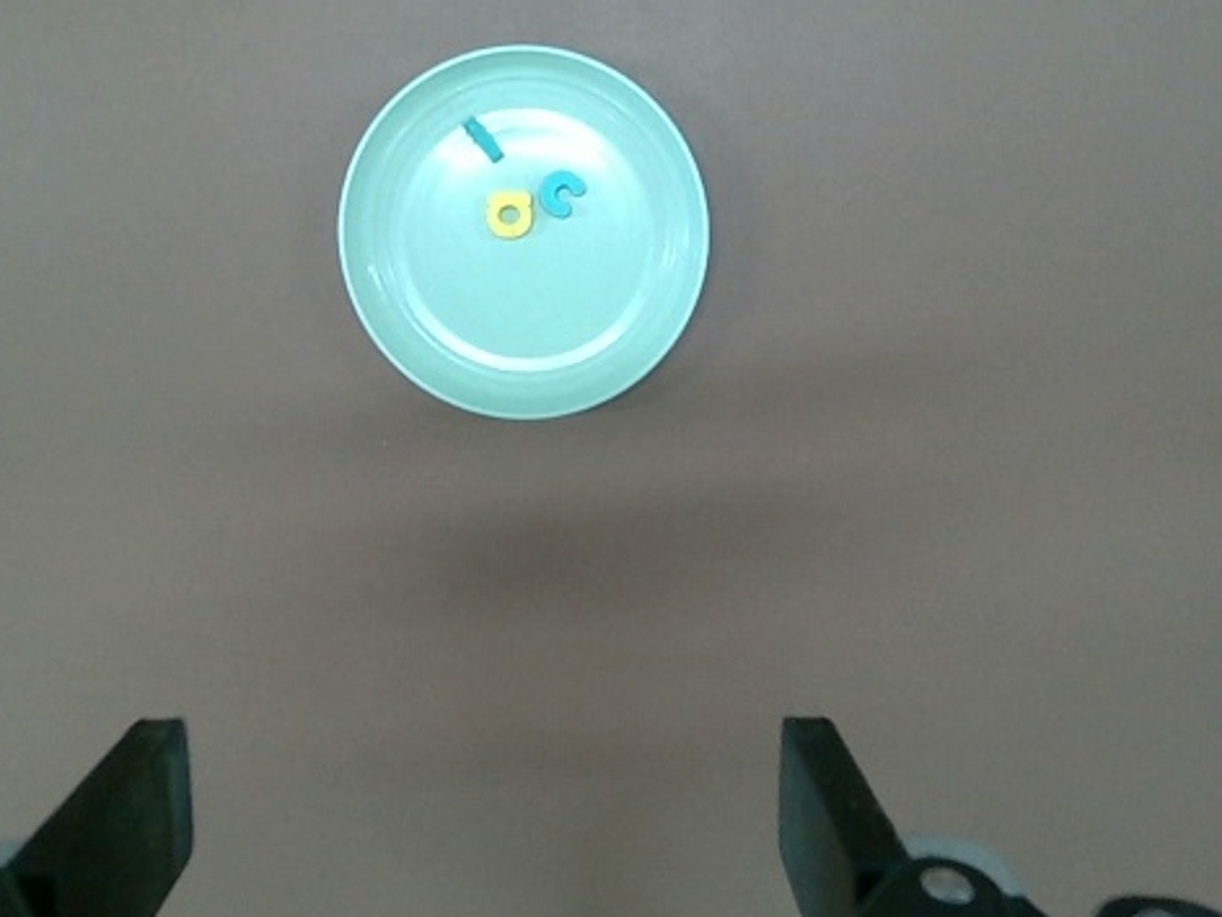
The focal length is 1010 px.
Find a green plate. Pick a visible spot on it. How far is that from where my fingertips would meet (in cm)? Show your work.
Where the fingertips would meet: pixel (488, 740), depth ≈ 16.4 cm
Green plate: pixel (524, 226), depth ≈ 54.6 cm
Ahead = object depth - fingertip depth = 54.6 - 16.4 = 38.2 cm
Right of the fingertips ≈ -0.5 cm
Down from the fingertips ≈ -13.5 cm
Total distance = sqrt(ahead^2 + right^2 + down^2) = sqrt(38.2^2 + (-0.5)^2 + (-13.5)^2) = 40.5 cm
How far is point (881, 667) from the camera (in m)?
0.590
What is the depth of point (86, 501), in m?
0.595
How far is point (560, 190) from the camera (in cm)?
54.5
